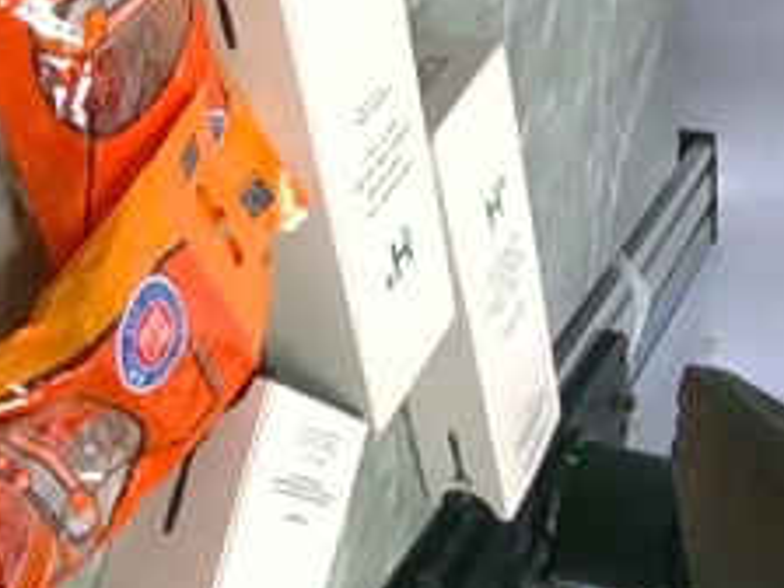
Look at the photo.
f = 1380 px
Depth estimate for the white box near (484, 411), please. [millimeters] 459 millimeters.
